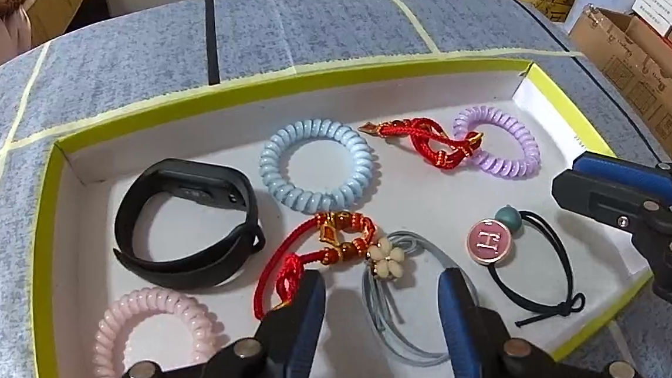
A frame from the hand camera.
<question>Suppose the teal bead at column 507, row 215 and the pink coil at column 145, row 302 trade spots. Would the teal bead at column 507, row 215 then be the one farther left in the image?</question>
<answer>yes</answer>
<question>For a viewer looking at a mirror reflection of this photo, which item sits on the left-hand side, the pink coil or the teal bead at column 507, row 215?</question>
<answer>the teal bead</answer>
